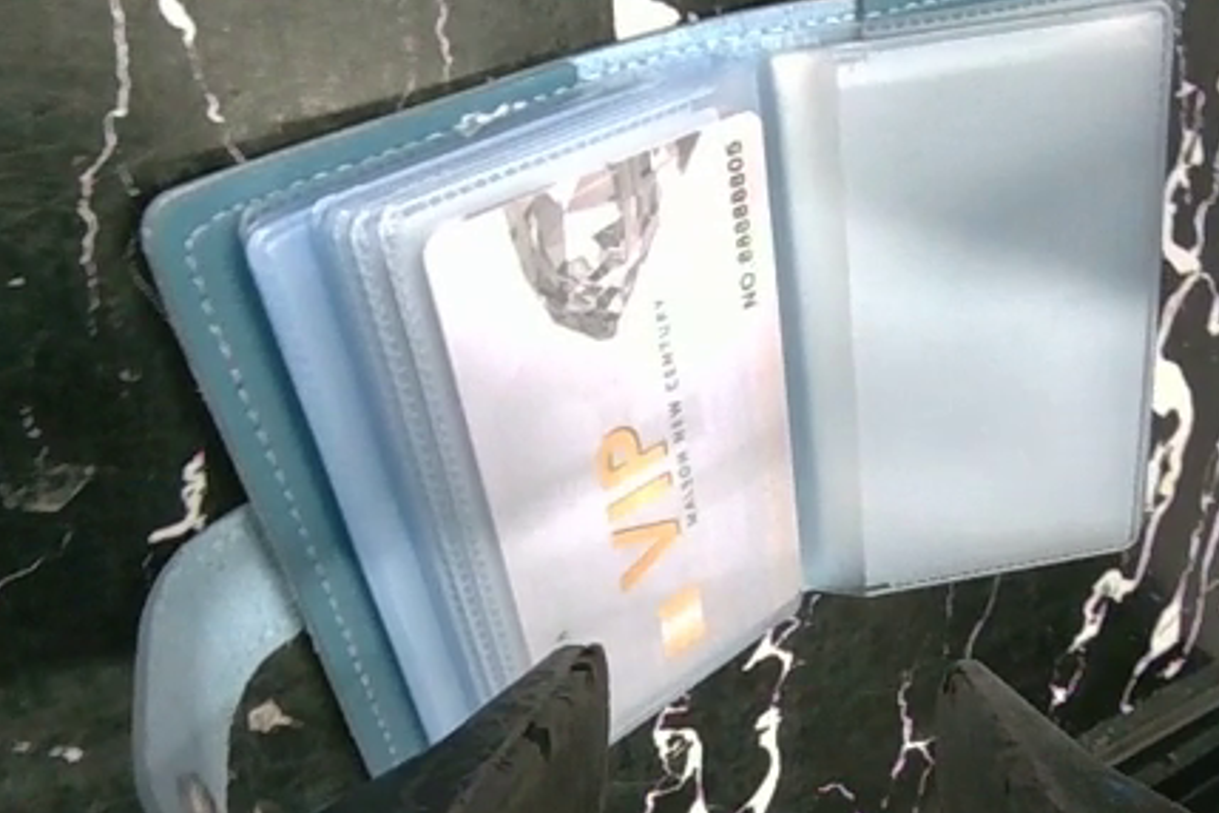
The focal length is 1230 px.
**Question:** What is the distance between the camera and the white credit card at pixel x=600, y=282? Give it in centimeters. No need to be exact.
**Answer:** 16 cm

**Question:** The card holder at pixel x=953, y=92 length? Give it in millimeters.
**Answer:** 138 mm

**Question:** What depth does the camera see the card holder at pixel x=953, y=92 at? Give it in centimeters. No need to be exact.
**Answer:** 17 cm

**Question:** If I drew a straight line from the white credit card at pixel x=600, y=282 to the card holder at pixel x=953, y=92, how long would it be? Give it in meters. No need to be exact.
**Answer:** 0.06 m

